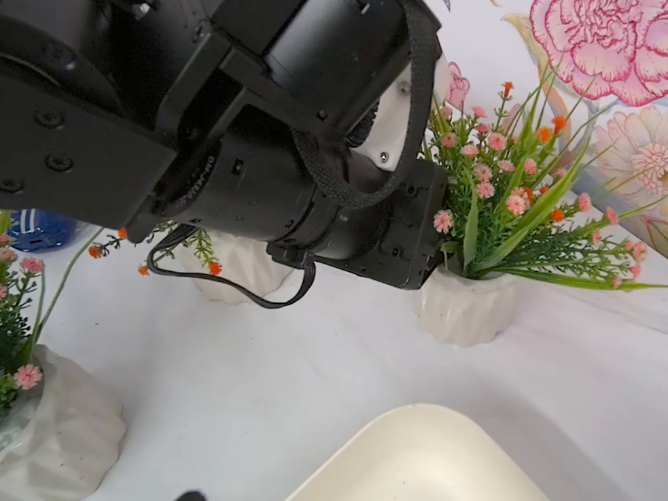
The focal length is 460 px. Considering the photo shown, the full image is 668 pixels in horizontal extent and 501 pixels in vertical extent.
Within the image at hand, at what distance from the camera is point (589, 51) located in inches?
15.12

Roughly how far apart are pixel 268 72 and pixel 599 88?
372 mm

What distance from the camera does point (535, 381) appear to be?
34.0cm

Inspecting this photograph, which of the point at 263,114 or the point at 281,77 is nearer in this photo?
the point at 281,77

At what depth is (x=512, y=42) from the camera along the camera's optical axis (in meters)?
0.45

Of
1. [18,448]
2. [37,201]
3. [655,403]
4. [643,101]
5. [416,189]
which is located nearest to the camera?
[37,201]

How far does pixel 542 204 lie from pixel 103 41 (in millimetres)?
204

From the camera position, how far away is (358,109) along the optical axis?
0.16 meters

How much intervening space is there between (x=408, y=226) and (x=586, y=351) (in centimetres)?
22.5

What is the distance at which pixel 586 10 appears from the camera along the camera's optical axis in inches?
14.57

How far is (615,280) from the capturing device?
250 millimetres

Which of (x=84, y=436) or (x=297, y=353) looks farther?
(x=297, y=353)

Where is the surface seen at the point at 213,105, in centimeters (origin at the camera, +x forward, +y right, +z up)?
(15.6, -3.5, 4.2)

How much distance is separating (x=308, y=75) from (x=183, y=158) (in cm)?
4.7

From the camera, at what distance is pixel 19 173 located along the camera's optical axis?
0.425 ft

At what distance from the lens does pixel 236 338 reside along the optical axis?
398mm

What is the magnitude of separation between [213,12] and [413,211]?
0.13m

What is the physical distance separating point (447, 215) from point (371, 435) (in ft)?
0.43

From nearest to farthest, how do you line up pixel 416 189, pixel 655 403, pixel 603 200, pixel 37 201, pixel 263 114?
pixel 37 201 → pixel 263 114 → pixel 416 189 → pixel 655 403 → pixel 603 200

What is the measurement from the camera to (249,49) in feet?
0.48

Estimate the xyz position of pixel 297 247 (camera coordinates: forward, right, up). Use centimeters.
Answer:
(21.3, -1.4, 0.1)

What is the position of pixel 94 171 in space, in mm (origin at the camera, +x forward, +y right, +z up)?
(137, -60, 19)

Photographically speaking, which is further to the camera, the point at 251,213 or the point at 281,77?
the point at 251,213
